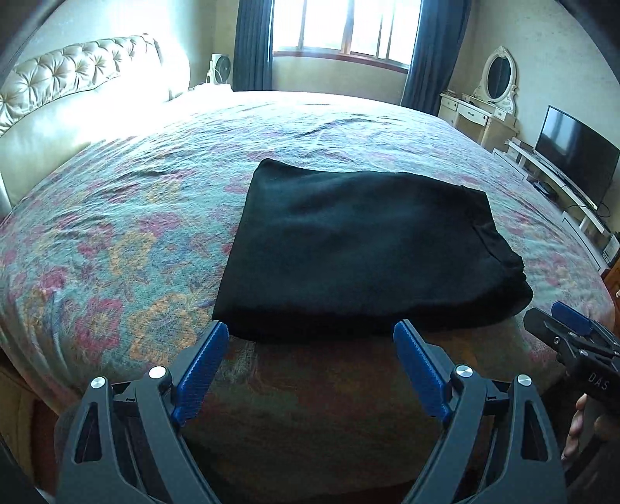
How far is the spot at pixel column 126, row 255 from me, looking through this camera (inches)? 8.3 inches
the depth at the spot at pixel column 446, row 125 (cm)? 113.0 centimeters
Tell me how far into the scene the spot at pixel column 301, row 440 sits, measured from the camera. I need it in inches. 4.7 inches
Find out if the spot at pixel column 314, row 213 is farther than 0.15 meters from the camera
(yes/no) yes
